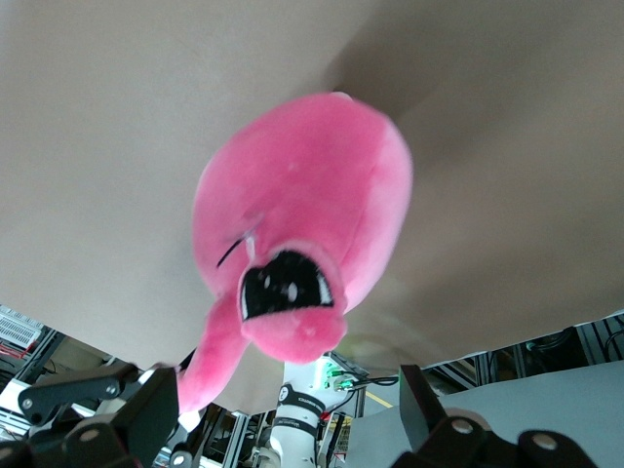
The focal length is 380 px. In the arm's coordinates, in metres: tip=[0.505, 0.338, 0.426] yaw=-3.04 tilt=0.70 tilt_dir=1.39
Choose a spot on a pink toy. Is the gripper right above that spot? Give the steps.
Pink toy: at (302, 200)
Spot straight below the gripper: (301, 330)
Offset right in the picture ≈ -0.021 m
Offset up in the picture ≈ 0.005 m
Picture right, in the arm's axes = (cos(yaw), sin(yaw)) = (cos(-3.04), sin(-3.04)) = (-0.995, -0.101)
Picture up, in the arm's axes = (-sin(yaw), cos(yaw)) = (0.101, -0.995)
Move = offset right · picture right + offset up · picture up = -0.021 · (-0.995, -0.101) + 0.005 · (0.101, -0.995) = (0.021, -0.003) m
Target = tip + move = (0.505, 0.338) + (0.021, -0.003) = (0.526, 0.335) m
Distance to move = √(0.021² + (-0.003)²) = 0.021 m
Lined up (within 0.02 m)? 0.021 ≥ 0.02, so no
